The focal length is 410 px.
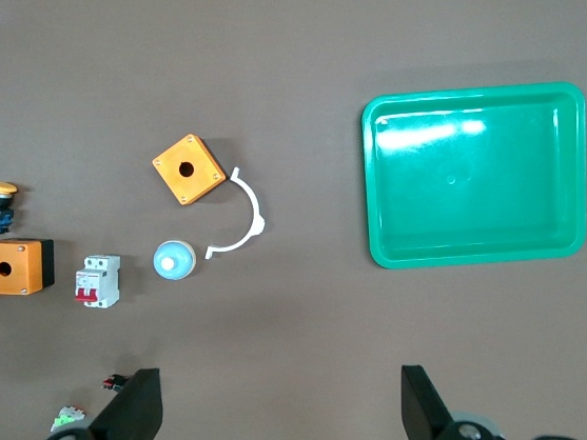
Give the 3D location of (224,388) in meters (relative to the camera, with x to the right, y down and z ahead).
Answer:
(-0.115, 0.285, 0.684)

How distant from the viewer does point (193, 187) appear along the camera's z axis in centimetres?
59.5

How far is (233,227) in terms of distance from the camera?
2.163ft

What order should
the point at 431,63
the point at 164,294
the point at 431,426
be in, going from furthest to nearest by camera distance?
the point at 164,294, the point at 431,63, the point at 431,426

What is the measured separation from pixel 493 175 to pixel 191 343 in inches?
22.08

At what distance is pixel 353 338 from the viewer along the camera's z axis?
665 mm

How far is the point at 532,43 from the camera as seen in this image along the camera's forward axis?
61.1 cm

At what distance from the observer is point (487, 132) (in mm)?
625

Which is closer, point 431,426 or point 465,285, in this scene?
point 431,426

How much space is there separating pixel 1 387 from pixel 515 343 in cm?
86.9

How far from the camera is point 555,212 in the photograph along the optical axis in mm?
629

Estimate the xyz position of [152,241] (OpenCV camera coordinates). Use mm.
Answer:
(-228, 35, 668)

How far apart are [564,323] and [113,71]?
0.830 m

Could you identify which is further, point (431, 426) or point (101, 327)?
point (101, 327)

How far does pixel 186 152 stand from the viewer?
0.590 metres

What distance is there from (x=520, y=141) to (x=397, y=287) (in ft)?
0.982

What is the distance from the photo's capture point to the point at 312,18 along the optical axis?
625mm

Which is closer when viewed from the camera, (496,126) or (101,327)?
(496,126)

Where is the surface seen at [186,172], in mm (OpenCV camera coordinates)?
(-155, -69, 598)

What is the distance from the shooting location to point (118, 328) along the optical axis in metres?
0.684

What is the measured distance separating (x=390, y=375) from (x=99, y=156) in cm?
59.3

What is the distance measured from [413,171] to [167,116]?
0.397 meters

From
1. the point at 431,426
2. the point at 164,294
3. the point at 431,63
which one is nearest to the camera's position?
the point at 431,426
